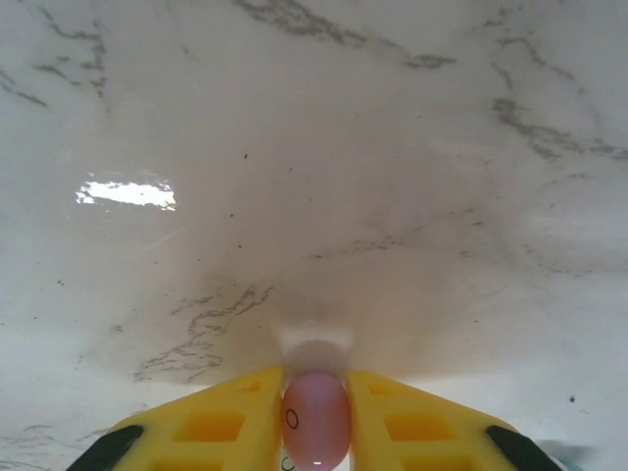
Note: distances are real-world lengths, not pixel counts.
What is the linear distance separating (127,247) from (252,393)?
0.04 metres

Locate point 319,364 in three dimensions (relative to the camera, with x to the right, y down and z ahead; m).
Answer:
(0.001, 0.030, 0.092)

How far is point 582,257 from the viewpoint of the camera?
0.08m

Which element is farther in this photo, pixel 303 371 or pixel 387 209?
pixel 303 371

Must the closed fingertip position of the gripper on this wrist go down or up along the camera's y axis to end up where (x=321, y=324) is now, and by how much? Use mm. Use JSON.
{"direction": "up", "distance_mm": 17}

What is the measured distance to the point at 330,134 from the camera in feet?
0.20

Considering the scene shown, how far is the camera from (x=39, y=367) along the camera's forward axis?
0.09m

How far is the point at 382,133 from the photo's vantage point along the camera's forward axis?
0.06 meters

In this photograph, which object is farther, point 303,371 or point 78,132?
point 303,371

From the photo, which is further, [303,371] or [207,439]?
[303,371]

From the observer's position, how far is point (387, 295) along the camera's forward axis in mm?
81

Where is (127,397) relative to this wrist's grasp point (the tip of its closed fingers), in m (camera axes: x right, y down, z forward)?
(-0.047, 0.004, 0.003)

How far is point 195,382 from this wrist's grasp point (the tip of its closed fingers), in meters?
0.03

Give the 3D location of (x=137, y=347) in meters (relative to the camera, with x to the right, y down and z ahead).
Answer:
(-0.040, 0.025, 0.087)

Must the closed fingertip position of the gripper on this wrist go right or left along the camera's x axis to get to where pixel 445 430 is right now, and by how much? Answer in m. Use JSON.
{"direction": "right", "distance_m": 0.023}

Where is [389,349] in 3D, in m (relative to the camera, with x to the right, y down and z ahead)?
(0.017, 0.026, 0.090)

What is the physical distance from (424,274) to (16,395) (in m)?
0.10

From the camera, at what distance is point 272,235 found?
2.83 inches

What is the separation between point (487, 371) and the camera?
0.10m

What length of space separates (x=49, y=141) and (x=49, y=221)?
0.050 ft

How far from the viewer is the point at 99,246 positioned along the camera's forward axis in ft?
0.23

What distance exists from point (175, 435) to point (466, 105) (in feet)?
0.23

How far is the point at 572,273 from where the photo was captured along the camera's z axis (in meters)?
0.08

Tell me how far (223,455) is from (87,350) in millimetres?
48

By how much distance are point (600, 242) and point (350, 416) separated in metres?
0.06
